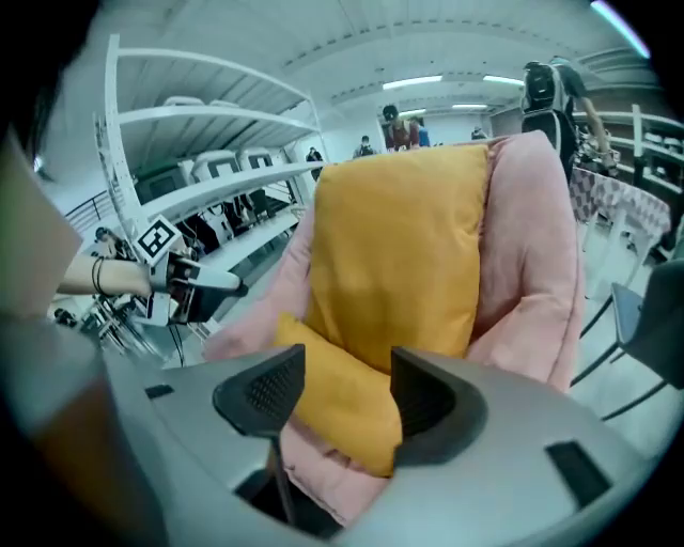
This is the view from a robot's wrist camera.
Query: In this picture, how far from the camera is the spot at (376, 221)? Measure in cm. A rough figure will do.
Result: 26
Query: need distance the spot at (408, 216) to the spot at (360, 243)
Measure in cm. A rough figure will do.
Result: 9
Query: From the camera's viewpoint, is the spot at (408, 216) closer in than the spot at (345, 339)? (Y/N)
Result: Y
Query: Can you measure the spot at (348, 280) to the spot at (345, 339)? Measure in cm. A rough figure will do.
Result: 12
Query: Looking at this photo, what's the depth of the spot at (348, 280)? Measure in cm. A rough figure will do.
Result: 29
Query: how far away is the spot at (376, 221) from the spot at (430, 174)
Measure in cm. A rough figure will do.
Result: 12
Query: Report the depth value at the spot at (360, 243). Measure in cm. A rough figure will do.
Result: 27
